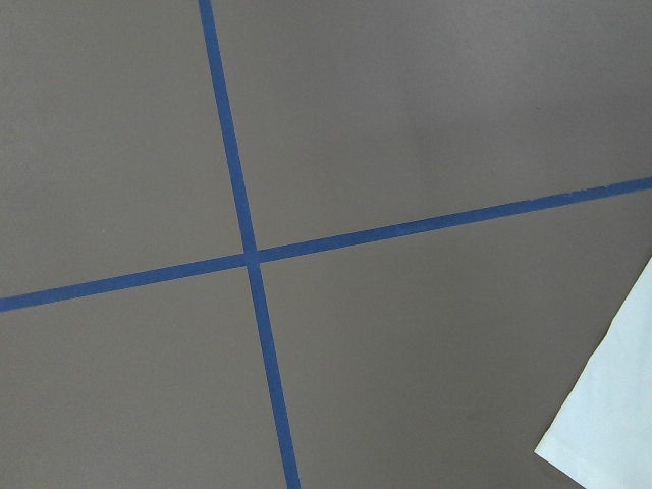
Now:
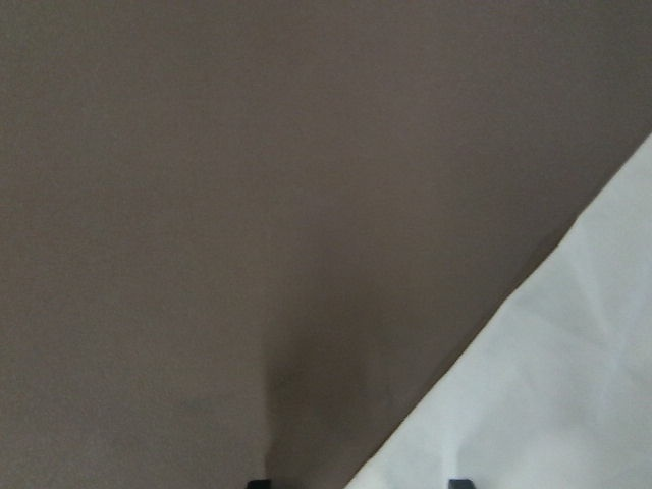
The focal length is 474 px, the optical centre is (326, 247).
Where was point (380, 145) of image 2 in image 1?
[530, 301]
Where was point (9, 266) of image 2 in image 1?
[395, 368]
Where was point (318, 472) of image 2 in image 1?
[525, 440]
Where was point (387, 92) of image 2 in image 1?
[530, 280]
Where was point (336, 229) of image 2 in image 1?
[518, 337]
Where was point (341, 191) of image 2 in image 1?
[518, 321]
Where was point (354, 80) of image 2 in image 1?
[516, 277]
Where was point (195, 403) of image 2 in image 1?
[472, 416]
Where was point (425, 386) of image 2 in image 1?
[562, 398]
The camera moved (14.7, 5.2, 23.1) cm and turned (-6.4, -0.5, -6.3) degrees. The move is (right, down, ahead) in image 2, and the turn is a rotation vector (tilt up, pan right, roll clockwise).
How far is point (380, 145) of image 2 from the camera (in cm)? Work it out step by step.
In image 1: (530, 301)
Lens distortion: small
With the camera's turn undone = (530, 301) rotated by (6.4, 0.5, 6.3) degrees = (529, 270)
Parallax in x = 529 - 380 = 149 px
Pixels from centre = 529 - 326 = 203 px
Depth = (focal length × move right - pixels from centre × move ahead) / parallax = (474 × 14.7 - 203 × 23.1) / 149 = (6967.8 - 4689.3) / 149 = 2278.5 / 149 = 15.3 cm
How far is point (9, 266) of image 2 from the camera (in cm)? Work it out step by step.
In image 1: (395, 368)
Lens distortion: small
With the camera's turn undone = (395, 368) rotated by (6.4, 0.5, 6.3) degrees = (387, 320)
Parallax in x = 387 - 9 = 378 px
Pixels from centre = 387 - 326 = 61 px
Depth = (focal length × move right - pixels from centre × move ahead) / parallax = (474 × 14.7 - 61 × 23.1) / 378 = (6967.8 - 1409.1) / 378 = 5558.7 / 378 = 14.7 cm
